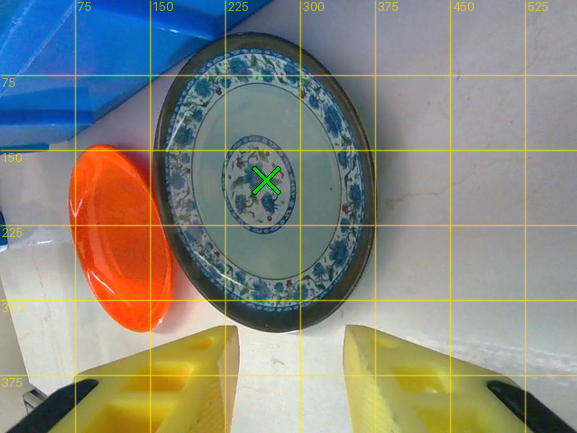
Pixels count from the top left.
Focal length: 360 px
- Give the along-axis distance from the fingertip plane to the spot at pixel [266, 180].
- ~0.108 m
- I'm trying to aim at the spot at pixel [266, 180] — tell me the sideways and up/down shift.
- left: 0.013 m, then up: 0.005 m
